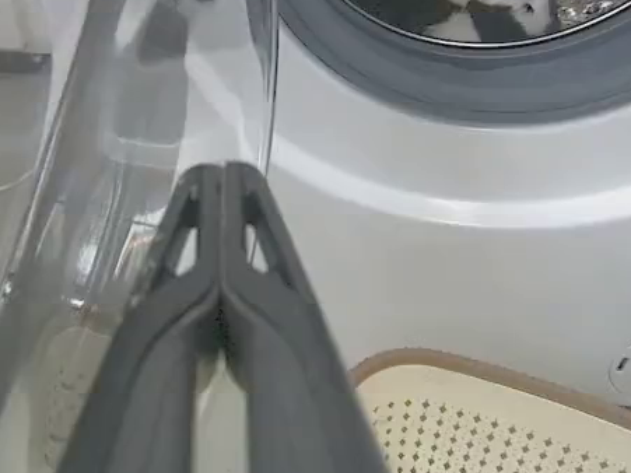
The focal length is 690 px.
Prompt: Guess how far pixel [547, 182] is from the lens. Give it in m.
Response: About 0.513 m

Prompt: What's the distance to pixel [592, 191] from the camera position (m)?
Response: About 0.512 m

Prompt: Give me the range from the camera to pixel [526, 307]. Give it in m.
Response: About 0.585 m

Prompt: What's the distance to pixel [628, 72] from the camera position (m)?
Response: About 0.450 m

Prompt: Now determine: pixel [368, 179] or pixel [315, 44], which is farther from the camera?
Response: Pixel [368, 179]

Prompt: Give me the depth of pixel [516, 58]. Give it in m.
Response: About 0.503 m

